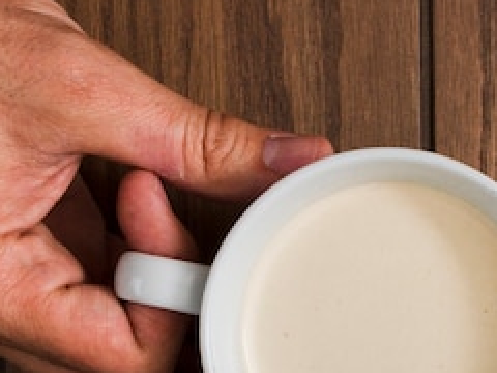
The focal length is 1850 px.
Tell me the width of the mug handle in the real world. Answer: around 1.2 centimeters
Report the depth value at the mug handle. Answer: around 44.8 centimeters
